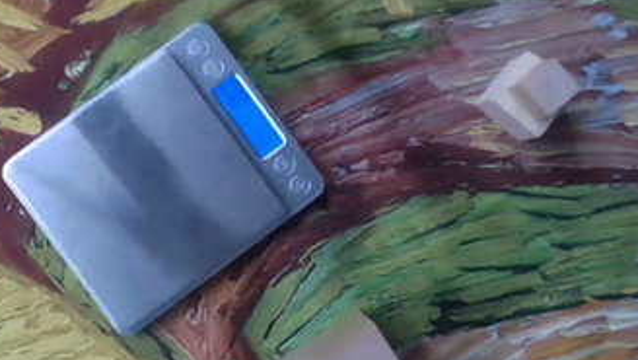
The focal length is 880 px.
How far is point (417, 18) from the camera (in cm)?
44.4
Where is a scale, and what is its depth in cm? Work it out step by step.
Position in the image: (162, 180)
Edge pixels: (60, 255), (266, 102)
Apparent span = √((266 - 60)² + (255 - 102)²) = 257 px
True span ≈ 12.5 cm
Distance from the camera = focal length × true span / apparent span = 880 × 12.5 / 257 = 42.8 cm
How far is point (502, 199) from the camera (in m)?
0.442
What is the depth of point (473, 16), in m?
0.445
